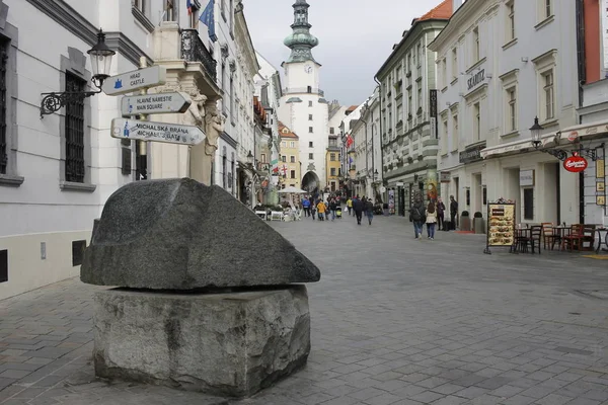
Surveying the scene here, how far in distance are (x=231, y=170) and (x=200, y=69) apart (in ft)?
43.7

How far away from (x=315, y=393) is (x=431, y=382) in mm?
936

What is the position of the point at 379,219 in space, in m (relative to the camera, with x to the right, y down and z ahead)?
(5.61, 1.24, 41.22)

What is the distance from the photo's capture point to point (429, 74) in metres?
35.3

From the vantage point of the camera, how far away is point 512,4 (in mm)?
22078

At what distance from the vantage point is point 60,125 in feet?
32.7

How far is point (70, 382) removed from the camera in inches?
173

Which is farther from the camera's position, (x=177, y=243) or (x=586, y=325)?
(x=586, y=325)

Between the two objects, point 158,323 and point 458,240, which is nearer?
point 158,323

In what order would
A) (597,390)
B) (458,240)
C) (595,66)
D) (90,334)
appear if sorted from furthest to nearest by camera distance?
(458,240), (595,66), (90,334), (597,390)

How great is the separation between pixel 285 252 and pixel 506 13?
21514mm

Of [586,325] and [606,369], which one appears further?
[586,325]

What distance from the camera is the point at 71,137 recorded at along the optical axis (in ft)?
35.1

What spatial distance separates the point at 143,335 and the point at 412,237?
60.2 ft

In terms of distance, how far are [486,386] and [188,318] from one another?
2314mm

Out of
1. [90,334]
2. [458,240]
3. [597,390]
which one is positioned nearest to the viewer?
[597,390]

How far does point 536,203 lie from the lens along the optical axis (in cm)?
2000

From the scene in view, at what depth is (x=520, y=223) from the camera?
69.4 feet

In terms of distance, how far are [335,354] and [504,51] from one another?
20.5 metres

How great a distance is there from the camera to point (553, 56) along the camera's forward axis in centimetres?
1817

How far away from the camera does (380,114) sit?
182 feet

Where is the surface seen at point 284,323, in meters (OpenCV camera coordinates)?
(-0.15, 0.93, 4.27)

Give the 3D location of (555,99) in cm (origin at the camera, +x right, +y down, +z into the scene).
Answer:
(820, -335, 1805)
